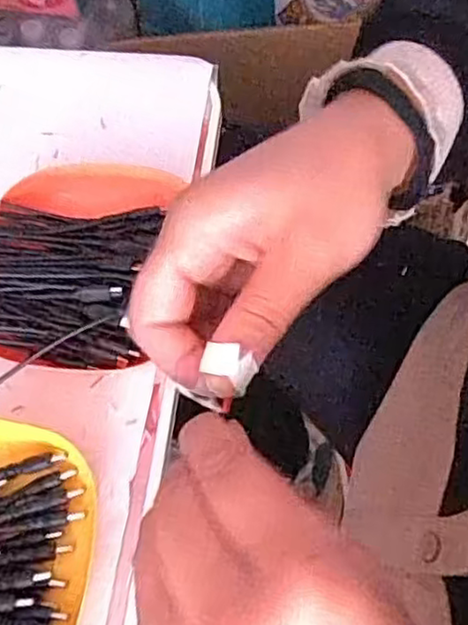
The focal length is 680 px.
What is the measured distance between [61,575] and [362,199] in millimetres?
249

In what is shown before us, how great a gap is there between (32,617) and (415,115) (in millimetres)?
290

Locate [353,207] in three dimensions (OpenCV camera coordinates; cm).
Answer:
(4.3, -3.8, 23.8)

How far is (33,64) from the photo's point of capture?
20.37 inches

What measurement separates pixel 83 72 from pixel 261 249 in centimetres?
33.8

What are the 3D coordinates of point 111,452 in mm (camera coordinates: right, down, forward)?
(-69, 75, 399)

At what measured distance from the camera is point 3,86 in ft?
1.669

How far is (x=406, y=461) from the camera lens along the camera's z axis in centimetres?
36.4

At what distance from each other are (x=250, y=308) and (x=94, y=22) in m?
0.892

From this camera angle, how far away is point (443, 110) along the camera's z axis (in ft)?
0.897

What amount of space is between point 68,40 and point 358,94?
767 mm

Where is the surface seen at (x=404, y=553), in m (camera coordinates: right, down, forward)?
(0.079, 0.108, 0.330)

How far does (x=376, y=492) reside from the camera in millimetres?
369

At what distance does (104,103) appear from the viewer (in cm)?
49.5

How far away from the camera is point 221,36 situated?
0.811 metres

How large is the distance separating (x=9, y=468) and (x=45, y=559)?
5.1 cm

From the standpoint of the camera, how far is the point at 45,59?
0.519m

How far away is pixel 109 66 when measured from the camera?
0.514 m
